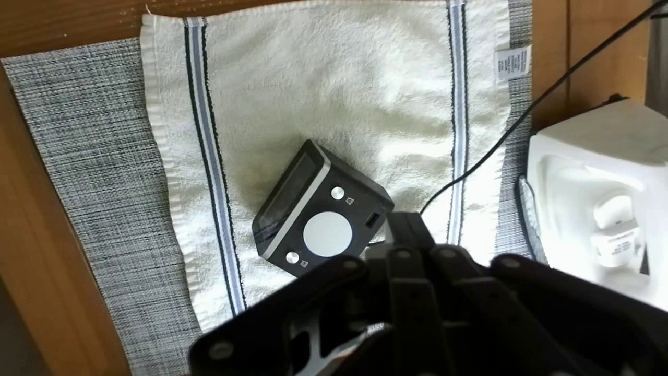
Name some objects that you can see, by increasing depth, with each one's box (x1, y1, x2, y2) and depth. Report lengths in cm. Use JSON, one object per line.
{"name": "black digital clock", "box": [252, 140, 394, 276], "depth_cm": 30.7}
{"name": "white plastic device", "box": [527, 100, 668, 311], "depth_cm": 30.9}
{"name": "gray woven placemat", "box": [2, 0, 532, 376], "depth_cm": 32.7}
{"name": "white striped towel", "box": [140, 0, 510, 331], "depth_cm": 34.7}

